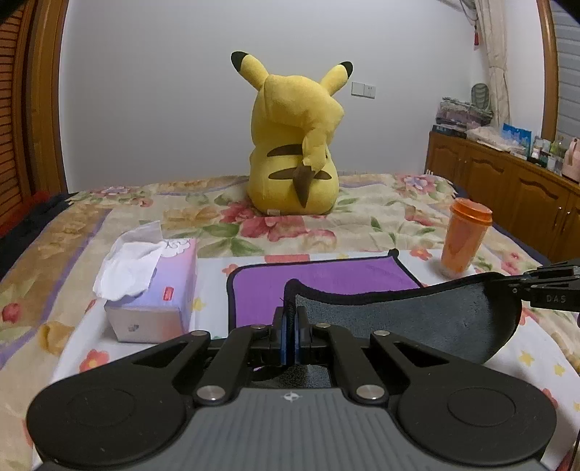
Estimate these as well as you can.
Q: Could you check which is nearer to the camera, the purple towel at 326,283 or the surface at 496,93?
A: the purple towel at 326,283
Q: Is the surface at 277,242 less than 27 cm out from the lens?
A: no
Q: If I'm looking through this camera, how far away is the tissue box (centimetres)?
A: 25.8 cm
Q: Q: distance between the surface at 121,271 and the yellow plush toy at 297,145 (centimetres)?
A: 47.6 cm
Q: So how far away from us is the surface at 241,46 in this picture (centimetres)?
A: 118.3 cm
